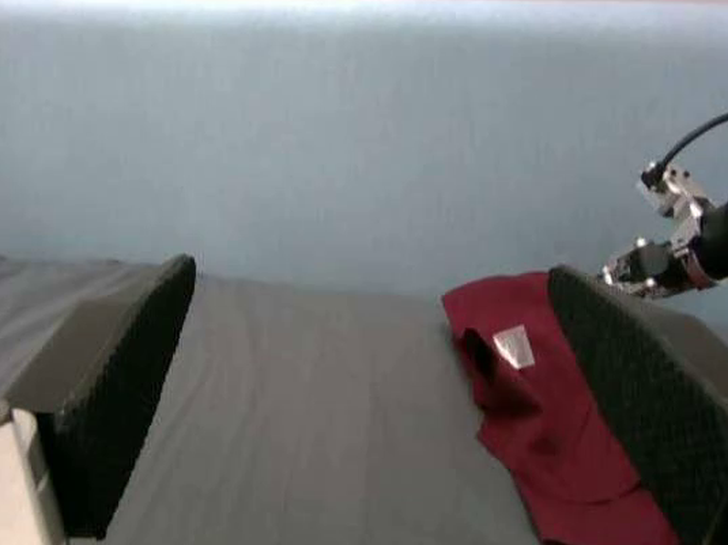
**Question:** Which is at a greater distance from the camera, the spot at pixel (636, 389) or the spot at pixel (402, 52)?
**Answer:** I think the spot at pixel (402, 52).

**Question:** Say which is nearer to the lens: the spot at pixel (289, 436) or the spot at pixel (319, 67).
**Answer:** The nearer one is the spot at pixel (289, 436).

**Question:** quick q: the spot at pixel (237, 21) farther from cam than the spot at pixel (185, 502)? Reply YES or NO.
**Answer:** YES

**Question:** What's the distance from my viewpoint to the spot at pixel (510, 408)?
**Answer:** Looks like 0.425 m.

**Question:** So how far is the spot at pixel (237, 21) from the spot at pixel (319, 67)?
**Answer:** 0.098 m or so.

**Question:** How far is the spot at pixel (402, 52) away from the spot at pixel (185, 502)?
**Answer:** Roughly 0.393 m.

